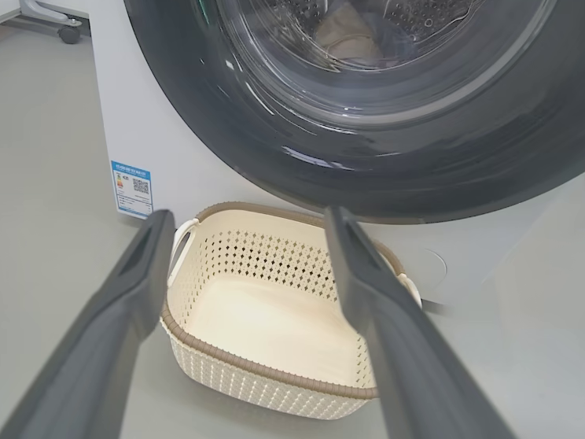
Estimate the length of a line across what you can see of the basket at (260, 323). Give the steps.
Physical span ≈ 25.3 cm
Edges: (217, 204), (292, 413)
Span in the image = √((292 - 217)² + (413 - 204)²) = 222 px
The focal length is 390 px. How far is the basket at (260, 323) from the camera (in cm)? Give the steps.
Distance = focal length · physical span / span in the image = 390 · 25.3 / 222 = 44.4 cm
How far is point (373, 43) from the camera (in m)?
0.402
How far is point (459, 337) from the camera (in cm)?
61.1
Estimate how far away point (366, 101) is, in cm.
41.7
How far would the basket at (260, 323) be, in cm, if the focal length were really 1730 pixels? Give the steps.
Distance = focal length · physical span / span in the image = 1730 · 25.3 / 222 = 197.2 cm
